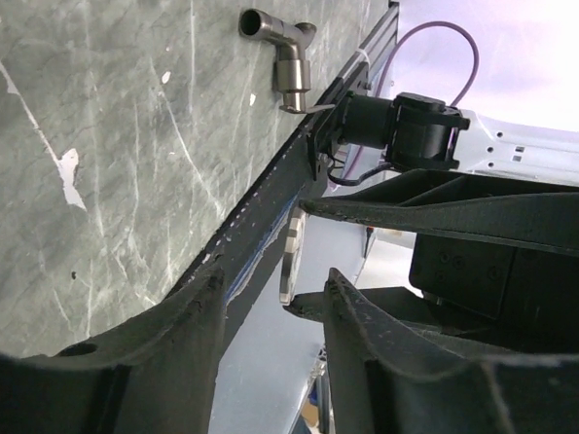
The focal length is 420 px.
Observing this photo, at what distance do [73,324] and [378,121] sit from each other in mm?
402

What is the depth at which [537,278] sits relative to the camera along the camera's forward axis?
168 millimetres

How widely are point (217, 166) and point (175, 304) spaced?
22.7 cm

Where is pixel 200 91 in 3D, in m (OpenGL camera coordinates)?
(-0.059, 0.083, -0.281)

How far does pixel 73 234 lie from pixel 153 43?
0.364 ft

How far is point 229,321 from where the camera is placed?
39.3 cm

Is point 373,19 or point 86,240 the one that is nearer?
point 86,240

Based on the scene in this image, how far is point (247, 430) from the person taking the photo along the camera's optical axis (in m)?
0.532

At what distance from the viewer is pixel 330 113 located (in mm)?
492

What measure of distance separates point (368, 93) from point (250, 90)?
368 millimetres

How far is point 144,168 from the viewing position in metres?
0.249

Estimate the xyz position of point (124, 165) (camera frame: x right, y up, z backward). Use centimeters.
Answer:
(-9.2, 2.8, -23.3)

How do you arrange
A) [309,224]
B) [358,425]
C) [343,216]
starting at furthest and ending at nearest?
[309,224], [343,216], [358,425]

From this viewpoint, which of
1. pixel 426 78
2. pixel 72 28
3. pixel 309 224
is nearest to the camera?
pixel 72 28

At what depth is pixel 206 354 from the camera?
0.357 feet

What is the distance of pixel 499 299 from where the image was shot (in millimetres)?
179

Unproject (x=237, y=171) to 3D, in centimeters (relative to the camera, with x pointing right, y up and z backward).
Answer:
(-4.3, 3.7, -35.0)

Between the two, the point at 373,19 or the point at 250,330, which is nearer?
the point at 250,330

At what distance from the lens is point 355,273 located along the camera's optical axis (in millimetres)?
974

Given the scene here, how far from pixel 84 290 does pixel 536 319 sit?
0.724ft

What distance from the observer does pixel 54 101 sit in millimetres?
186

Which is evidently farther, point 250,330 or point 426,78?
point 426,78

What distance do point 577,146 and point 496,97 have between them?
313 mm
